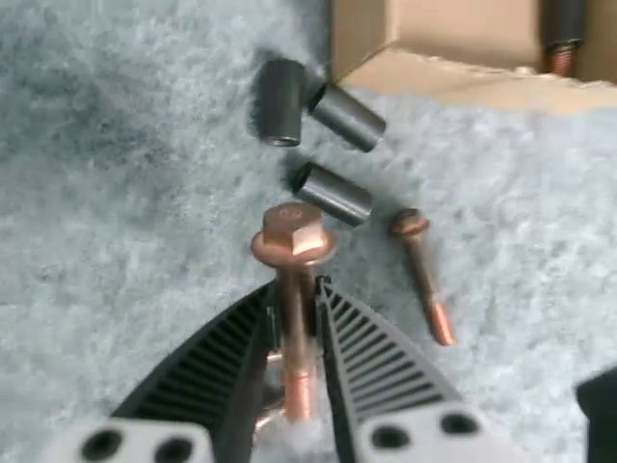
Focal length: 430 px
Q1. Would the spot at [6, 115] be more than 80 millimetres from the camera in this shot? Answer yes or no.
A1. yes

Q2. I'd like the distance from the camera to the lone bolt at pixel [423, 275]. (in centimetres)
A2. roughly 22.0 centimetres

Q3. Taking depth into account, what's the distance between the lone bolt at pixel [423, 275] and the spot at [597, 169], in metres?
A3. roughly 0.140 metres

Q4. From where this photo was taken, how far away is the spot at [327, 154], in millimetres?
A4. roughly 207 millimetres

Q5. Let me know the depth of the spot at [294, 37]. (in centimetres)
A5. roughly 20.3 centimetres

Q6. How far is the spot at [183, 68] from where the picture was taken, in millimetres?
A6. roughly 186 millimetres

